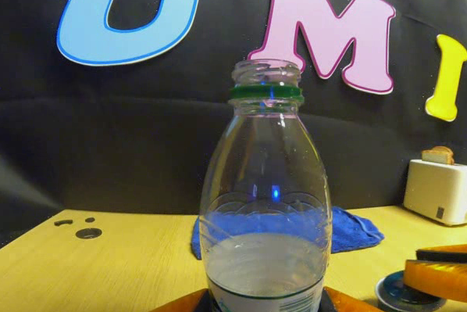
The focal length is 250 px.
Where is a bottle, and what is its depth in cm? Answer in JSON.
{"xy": [264, 200], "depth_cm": 9.5}
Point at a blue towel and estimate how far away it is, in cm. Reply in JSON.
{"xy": [358, 235], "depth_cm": 44.3}
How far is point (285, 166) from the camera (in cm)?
9.7
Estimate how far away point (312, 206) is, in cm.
10.1
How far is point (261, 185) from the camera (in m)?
0.096
